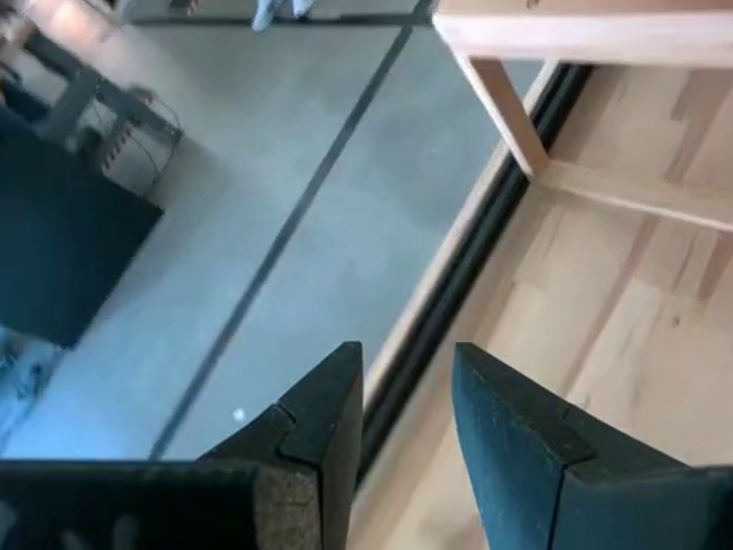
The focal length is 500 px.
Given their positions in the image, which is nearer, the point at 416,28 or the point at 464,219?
the point at 464,219

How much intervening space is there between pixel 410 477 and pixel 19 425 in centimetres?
299.4

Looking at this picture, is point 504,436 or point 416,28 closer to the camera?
point 504,436

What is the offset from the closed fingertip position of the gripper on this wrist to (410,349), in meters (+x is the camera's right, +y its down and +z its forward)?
(0.022, 0.035, 0.257)

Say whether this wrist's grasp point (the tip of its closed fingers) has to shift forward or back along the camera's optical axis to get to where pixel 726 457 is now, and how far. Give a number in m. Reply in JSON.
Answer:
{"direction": "forward", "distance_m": 0.140}

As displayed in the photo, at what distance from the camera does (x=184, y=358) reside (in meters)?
2.007

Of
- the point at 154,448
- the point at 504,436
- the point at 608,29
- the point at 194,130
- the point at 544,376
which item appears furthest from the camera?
the point at 194,130

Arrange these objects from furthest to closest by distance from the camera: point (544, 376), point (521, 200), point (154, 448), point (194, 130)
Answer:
point (194, 130) → point (154, 448) → point (521, 200) → point (544, 376)

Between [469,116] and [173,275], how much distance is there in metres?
1.498

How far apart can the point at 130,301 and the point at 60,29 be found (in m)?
2.887

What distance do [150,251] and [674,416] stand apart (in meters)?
2.576

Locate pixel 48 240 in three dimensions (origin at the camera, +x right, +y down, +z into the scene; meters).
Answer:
(-1.496, -0.161, 2.311)

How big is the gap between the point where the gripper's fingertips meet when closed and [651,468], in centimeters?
5.7

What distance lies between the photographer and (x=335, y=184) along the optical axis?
1.880 meters

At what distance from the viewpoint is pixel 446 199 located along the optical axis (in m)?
1.534

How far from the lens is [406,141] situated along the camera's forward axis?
174.8cm

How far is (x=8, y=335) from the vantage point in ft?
10.113

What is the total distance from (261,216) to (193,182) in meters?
0.673

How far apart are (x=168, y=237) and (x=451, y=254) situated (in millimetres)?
2328

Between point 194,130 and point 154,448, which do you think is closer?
point 154,448

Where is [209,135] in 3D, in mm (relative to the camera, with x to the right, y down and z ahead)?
(-829, -740, 2623)

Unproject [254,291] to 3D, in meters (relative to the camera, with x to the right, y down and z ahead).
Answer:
(-0.433, 0.062, 1.911)

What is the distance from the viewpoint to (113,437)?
2072mm

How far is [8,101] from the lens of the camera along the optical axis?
8.332 ft

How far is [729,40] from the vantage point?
174mm

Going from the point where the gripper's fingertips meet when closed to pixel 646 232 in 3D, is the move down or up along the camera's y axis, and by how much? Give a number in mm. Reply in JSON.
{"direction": "up", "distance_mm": 47}

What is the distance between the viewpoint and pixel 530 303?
0.341 meters
